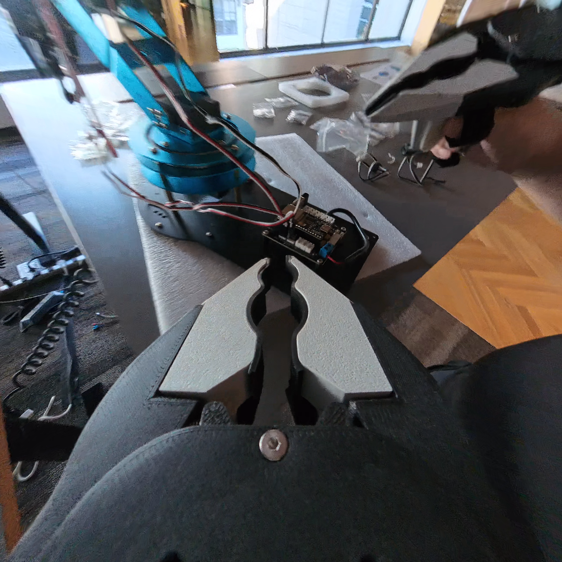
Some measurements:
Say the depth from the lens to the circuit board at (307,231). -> 225 mm
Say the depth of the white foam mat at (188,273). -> 227 mm
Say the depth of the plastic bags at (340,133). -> 398 mm
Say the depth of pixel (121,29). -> 193 mm
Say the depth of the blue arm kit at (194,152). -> 213 mm
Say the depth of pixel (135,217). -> 271 mm
